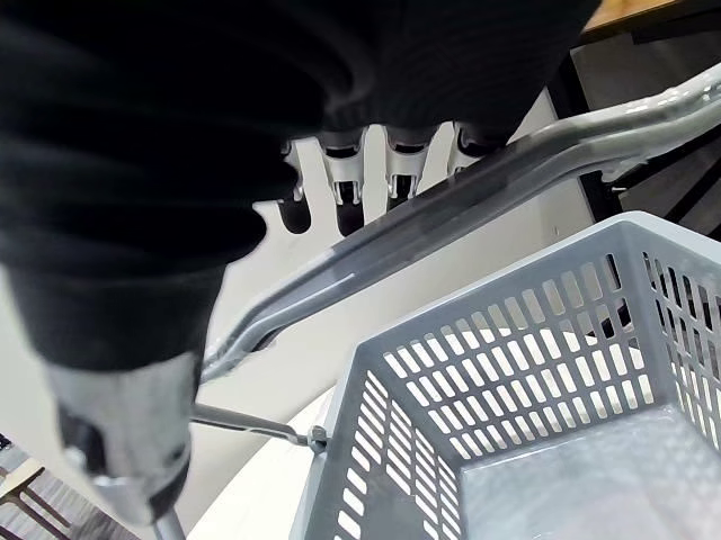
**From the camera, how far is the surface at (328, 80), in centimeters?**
Depth: 5.6 centimeters.

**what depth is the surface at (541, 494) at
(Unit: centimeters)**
That's 30.3 centimeters.

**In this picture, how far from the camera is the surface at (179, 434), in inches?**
3.2 inches, roughly.

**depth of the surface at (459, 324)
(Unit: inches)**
About 12.1 inches.

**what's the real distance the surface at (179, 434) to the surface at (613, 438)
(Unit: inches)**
Roughly 14.0 inches.

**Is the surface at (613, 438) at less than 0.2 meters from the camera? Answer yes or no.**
No

